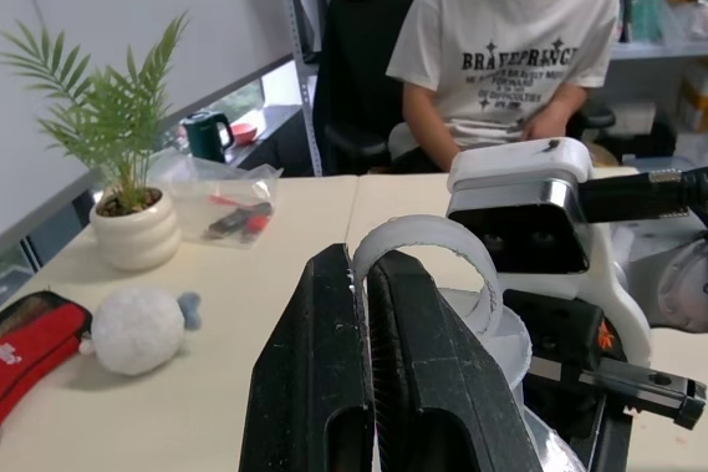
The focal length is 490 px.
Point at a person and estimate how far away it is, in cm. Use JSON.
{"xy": [509, 35], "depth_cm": 104.9}
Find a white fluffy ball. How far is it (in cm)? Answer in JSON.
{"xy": [138, 329], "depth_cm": 40.3}
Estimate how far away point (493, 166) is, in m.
0.163
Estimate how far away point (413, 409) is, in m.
0.061
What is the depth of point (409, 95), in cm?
112.1
